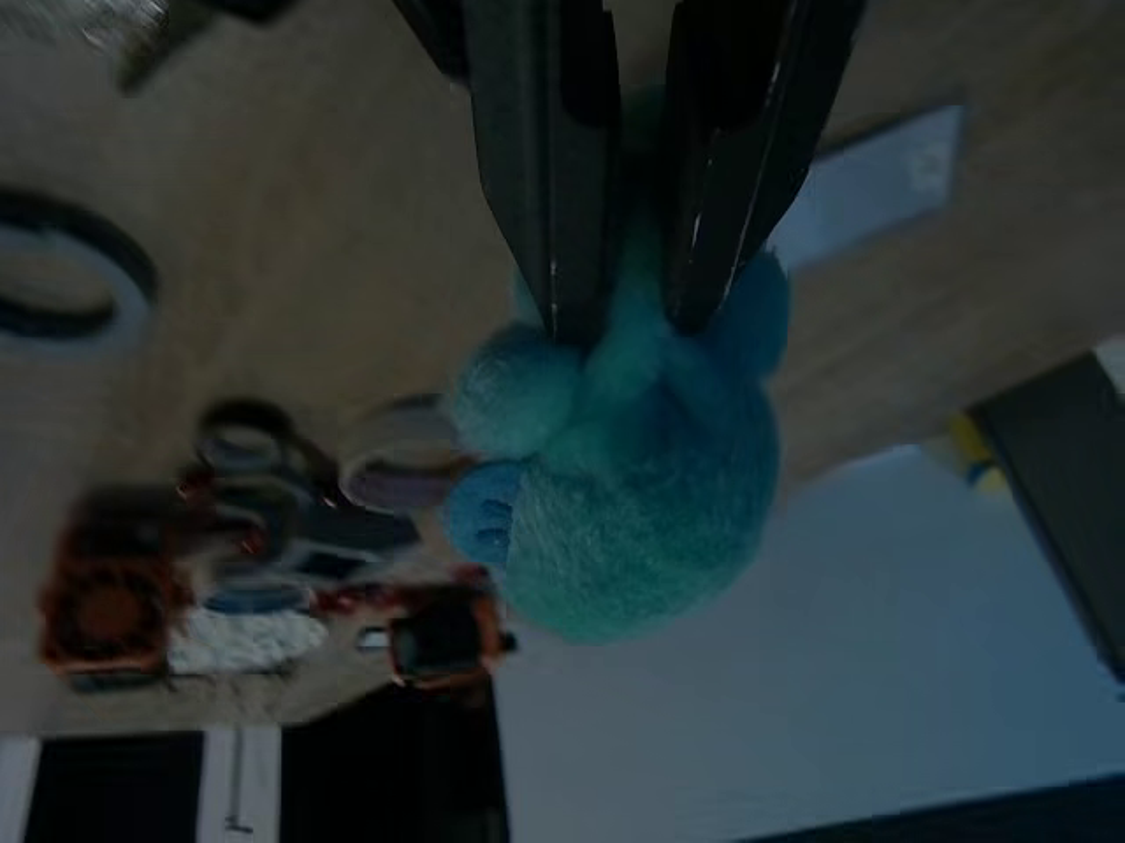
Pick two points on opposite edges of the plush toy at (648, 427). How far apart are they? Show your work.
Physical size ≈ 5.1 cm
Opposite edges: (452, 416), (778, 435)
Size in the image = √((778 − 452)² + (435 − 416)²) = 327 px
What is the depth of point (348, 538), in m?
0.407
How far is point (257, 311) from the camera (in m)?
0.269
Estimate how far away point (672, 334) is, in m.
0.094
